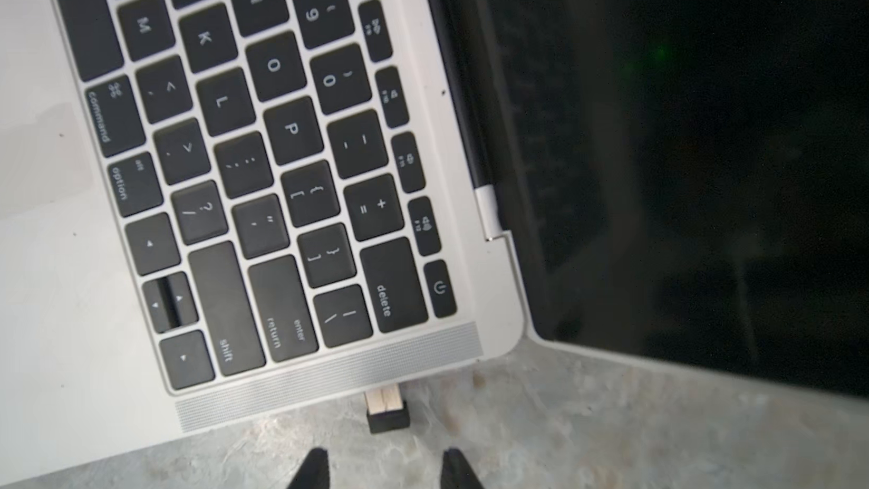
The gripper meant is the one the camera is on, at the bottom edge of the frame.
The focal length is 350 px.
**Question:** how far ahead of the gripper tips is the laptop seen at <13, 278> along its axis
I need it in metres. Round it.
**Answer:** 0.04 metres

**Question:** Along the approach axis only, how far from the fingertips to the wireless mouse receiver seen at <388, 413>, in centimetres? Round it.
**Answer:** 3 centimetres

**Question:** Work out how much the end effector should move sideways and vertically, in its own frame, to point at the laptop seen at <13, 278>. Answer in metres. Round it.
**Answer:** Left by 0.13 metres, up by 0.03 metres

